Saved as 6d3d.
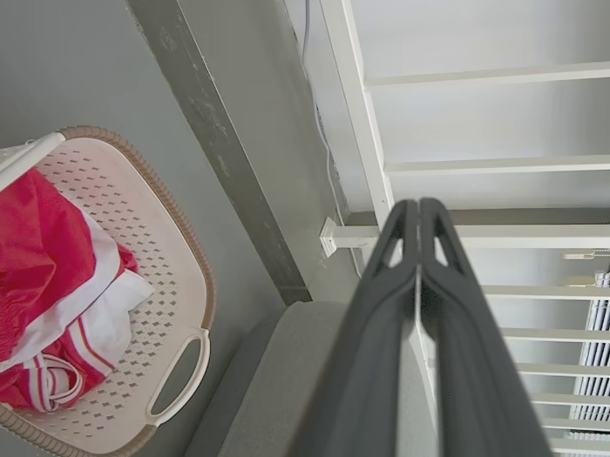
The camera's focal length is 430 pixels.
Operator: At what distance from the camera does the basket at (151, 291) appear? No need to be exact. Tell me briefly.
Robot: Approximately 0.59 m.
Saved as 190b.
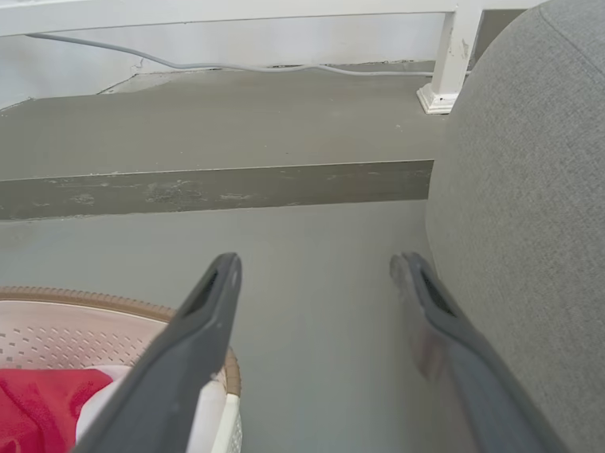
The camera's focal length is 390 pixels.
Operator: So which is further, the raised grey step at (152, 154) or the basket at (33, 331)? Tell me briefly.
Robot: The raised grey step is more distant.
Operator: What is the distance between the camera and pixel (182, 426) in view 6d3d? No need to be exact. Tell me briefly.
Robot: Its depth is about 0.72 m.
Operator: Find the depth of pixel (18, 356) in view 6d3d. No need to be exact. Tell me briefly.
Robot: Estimated at 0.46 m.
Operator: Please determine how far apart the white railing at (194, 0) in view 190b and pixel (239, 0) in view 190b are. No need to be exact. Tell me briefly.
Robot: approx 0.06 m
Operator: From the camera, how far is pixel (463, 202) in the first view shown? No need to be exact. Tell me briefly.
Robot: It's roughly 1.15 m from the lens.
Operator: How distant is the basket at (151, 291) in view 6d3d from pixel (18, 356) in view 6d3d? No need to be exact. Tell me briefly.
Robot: That's roughly 0.16 m.
